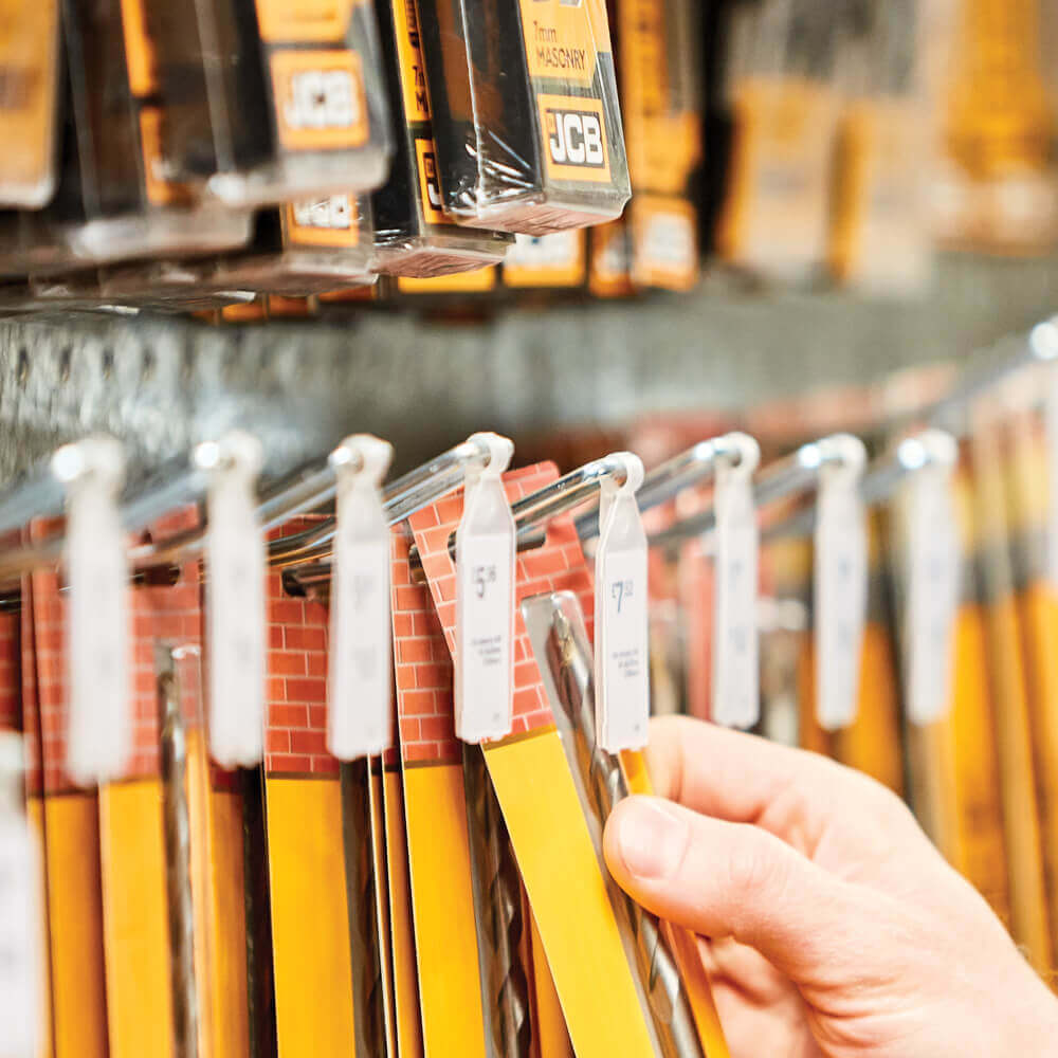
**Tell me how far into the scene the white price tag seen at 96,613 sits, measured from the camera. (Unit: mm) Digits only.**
474

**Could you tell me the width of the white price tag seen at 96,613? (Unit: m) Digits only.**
0.015

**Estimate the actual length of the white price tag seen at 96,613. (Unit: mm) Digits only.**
83

